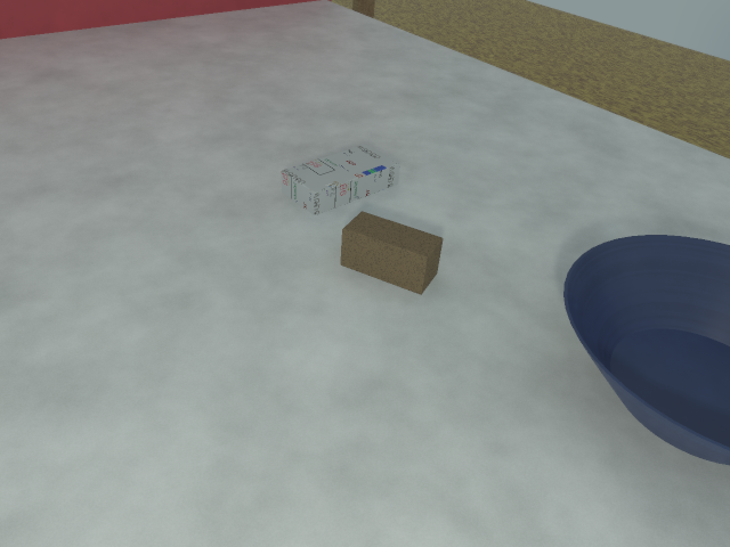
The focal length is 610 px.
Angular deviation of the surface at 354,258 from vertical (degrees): 0
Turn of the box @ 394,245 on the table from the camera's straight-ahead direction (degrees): 65
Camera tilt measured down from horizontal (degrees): 37
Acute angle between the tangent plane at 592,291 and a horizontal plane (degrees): 51
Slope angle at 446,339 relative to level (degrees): 0
